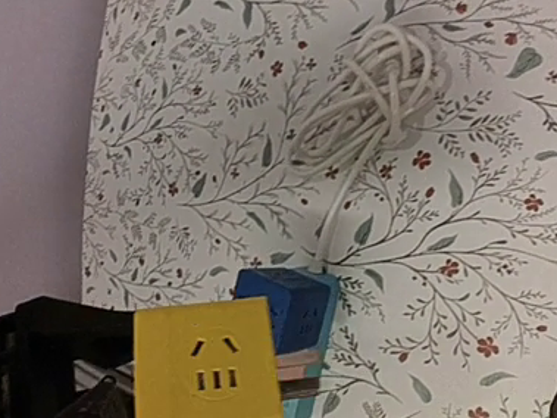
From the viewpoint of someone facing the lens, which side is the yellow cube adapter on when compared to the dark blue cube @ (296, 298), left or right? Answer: right
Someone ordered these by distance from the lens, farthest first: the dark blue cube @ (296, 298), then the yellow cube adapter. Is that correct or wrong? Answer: correct
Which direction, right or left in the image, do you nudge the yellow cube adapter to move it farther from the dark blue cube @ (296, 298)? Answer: left
